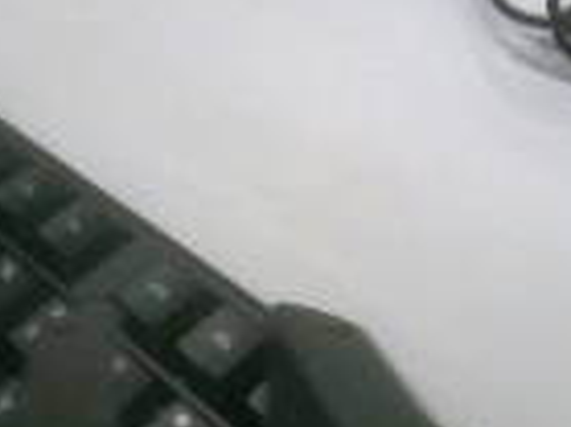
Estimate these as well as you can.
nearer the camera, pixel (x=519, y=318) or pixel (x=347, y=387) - pixel (x=347, y=387)
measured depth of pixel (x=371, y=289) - 21.4 centimetres
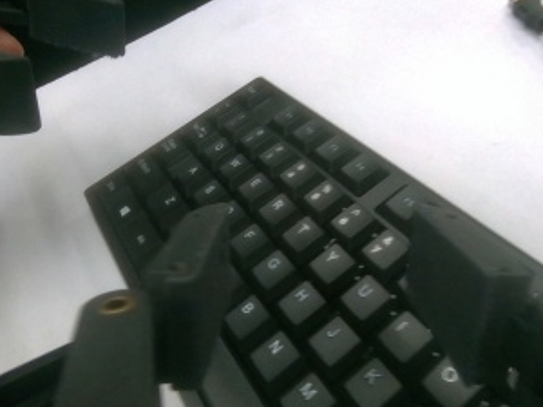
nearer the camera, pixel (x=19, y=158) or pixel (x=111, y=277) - pixel (x=111, y=277)
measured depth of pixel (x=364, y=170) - 17.6 centimetres
